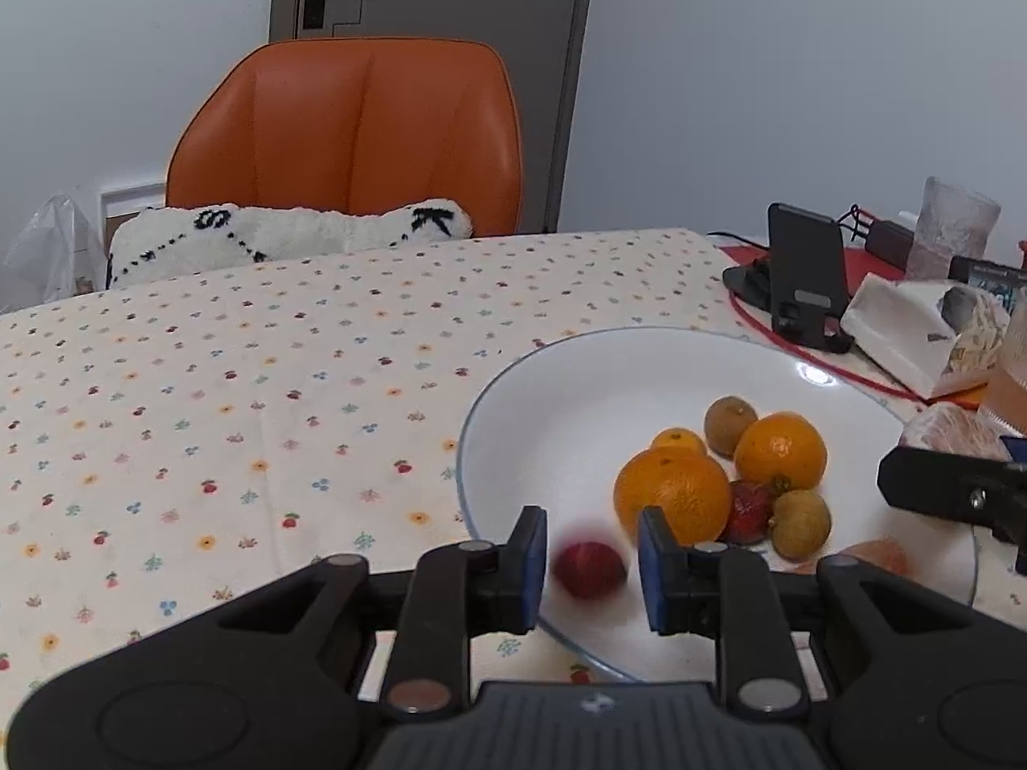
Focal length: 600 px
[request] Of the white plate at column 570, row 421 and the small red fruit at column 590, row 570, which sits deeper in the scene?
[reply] The white plate.
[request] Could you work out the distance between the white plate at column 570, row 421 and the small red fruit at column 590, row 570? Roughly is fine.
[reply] Approximately 8 cm.
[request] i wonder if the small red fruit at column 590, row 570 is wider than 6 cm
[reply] Nope.
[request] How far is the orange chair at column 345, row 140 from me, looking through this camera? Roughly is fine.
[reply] Approximately 67 cm.
